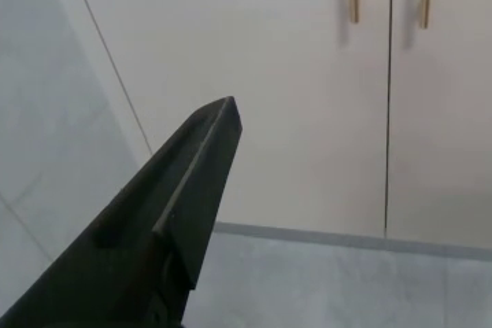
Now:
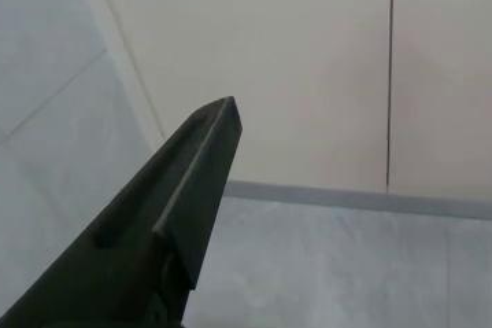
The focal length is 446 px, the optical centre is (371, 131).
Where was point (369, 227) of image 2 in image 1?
[367, 266]
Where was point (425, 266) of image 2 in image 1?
[422, 308]
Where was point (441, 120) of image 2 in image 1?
[439, 172]
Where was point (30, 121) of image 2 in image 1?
[33, 185]
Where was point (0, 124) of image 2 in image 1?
[3, 193]
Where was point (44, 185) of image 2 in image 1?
[46, 245]
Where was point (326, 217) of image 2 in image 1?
[325, 255]
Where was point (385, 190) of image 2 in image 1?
[383, 234]
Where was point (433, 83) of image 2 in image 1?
[430, 139]
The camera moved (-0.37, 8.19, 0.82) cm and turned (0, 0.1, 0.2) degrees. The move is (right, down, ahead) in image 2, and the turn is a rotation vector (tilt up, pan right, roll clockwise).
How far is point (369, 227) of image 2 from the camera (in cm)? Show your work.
Match in image 1: (367, 266)
Lens distortion: small
Without the rotation = (367, 266) rotated by (0, -0.1, -0.2) degrees = (367, 266)
Shift in y = 266 - 227 = 39 px
Pixels from centre = 266 - 131 = 135 px
Depth = (focal length * move down - pixels from centre * move ahead) / shift = (446 * 8.19 - 135 * 0.82) / 39 = (3652.74 - 110.7) / 39 = 3542.04 / 39 = 90.8 cm
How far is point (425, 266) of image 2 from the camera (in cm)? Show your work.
Match in image 1: (422, 308)
Lens distortion: small
Without the rotation = (422, 308) rotated by (0, -0.1, -0.2) degrees = (422, 308)
Shift in y = 308 - 266 = 42 px
Pixels from centre = 308 - 131 = 177 px
Depth = (focal length * move down - pixels from centre * move ahead) / shift = (446 * 8.19 - 177 * 0.82) / 42 = (3652.74 - 145.14) / 42 = 3507.6 / 42 = 83.5 cm
